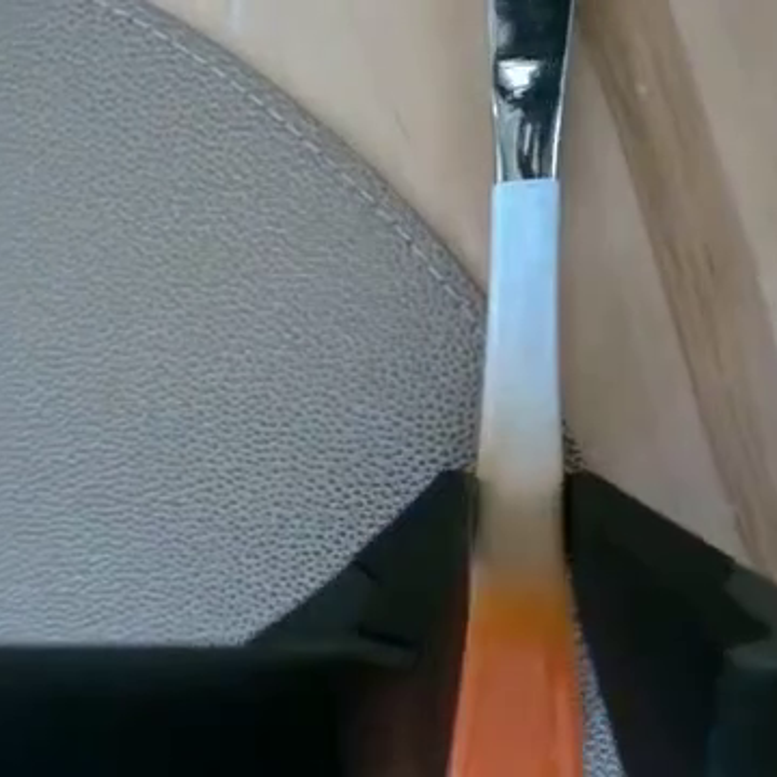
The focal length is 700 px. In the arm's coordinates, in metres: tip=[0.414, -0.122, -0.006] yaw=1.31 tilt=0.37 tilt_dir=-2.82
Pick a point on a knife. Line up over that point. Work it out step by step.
Knife: at (516, 726)
Spot straight below the gripper: (523, 501)
Gap right in the picture ≈ 0.000 m
Gap up in the picture ≈ -0.031 m
Picture right, in the arm's axes = (cos(yaw), sin(yaw)) = (cos(1.31), sin(1.31)) = (0.258, 0.966)
Picture up, in the arm's axes = (-sin(yaw), cos(yaw)) = (-0.966, 0.258)
Move = gap right × picture right + gap up × picture up = 0.000 × (0.258, 0.966) + (-0.031) × (-0.966, 0.258) = (0.030, -0.008) m
Goal = tip + move = (0.414, -0.122) + (0.030, -0.008) = (0.444, -0.130) m
Distance to move = √(0.030² + (-0.008)²) = 0.031 m
Lined up to begin with (within 0.02 m)? 0.031 ≥ 0.02, so no
